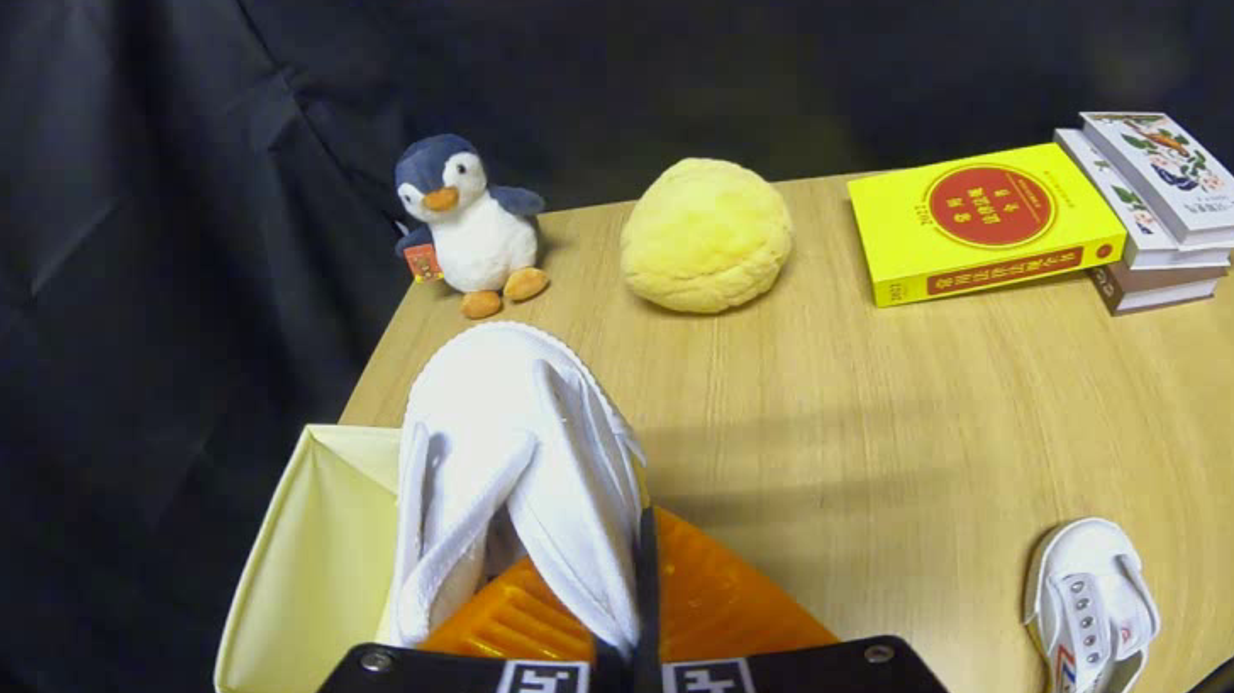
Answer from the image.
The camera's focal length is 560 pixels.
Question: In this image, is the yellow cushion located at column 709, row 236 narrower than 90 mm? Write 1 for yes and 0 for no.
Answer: 0

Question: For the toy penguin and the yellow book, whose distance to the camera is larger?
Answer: toy penguin

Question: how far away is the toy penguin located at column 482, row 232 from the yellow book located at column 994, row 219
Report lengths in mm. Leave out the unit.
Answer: 528

